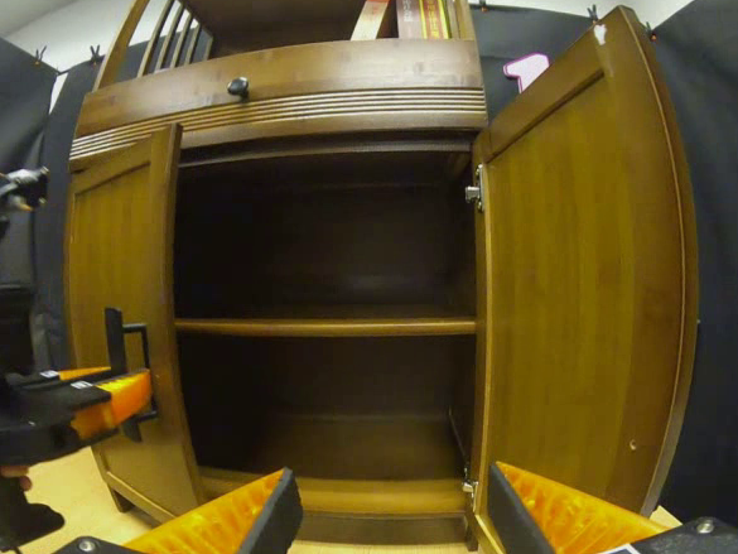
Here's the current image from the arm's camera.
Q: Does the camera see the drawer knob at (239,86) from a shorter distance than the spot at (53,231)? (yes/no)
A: Yes.
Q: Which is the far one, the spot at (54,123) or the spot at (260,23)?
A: The spot at (54,123).
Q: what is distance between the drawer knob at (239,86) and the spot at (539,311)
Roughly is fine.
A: Approx. 0.43 meters.
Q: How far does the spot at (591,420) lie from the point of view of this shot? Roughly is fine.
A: Approx. 0.20 meters.
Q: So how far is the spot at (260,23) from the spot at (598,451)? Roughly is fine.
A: Approx. 1.14 meters.
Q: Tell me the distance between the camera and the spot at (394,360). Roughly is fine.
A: Approx. 0.84 meters.
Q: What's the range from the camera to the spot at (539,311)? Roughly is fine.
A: Approx. 0.29 meters.
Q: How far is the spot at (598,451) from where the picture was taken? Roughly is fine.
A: Approx. 0.18 meters.
